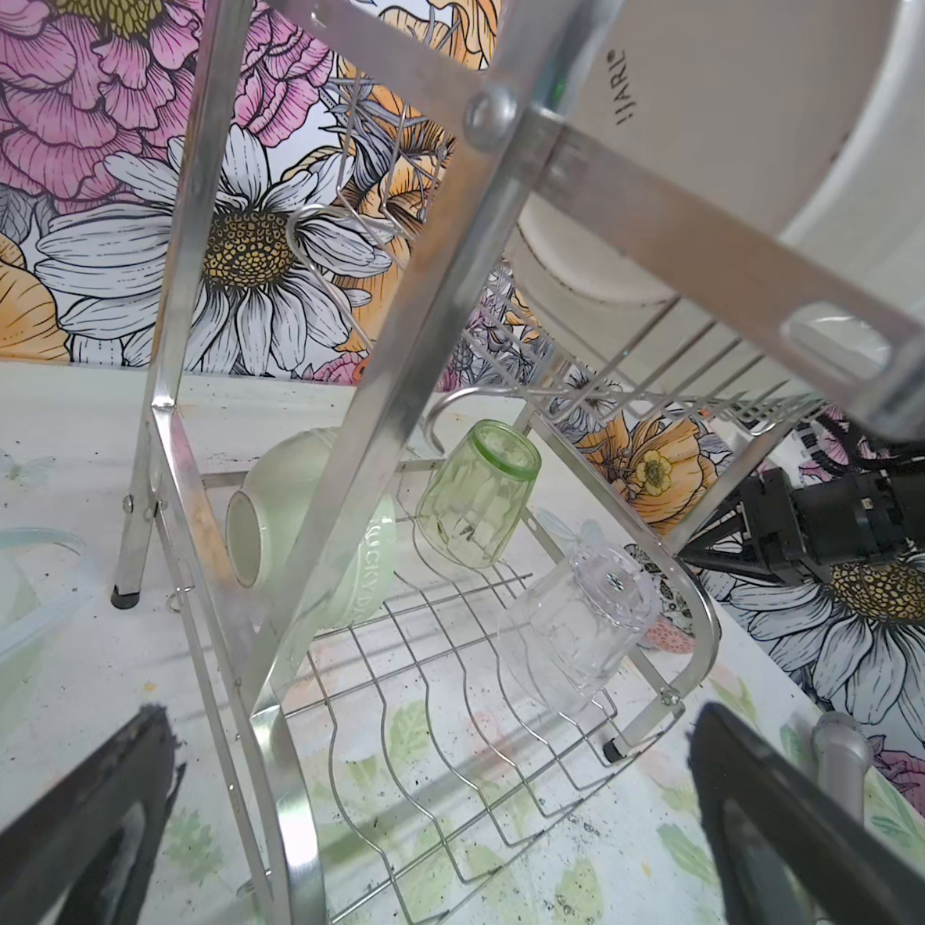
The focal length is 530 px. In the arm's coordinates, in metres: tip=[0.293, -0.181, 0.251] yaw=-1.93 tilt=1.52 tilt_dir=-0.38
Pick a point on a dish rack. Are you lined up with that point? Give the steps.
Dish rack: at (389, 375)
Going straight down, the gripper lands: below the picture
Error right in the picture: about -0.026 m
Error up in the picture: about 0.053 m
Picture right, in the arm's axes = (cos(yaw), sin(yaw)) = (cos(-1.93), sin(-1.93)) = (-0.352, -0.936)
Picture up, in the arm's axes = (-sin(yaw), cos(yaw)) = (0.936, -0.352)
Move = error right * picture right + error up * picture up = -0.026 * (-0.352, -0.936) + 0.053 * (0.936, -0.352) = (0.059, 0.006) m
Target = tip + move = (0.293, -0.181) + (0.059, 0.006) = (0.352, -0.175) m
Distance to move = sqrt(0.059^2 + 0.006^2) = 0.059 m
Lined up (within 0.02 m)? 0.059 >= 0.02, so no
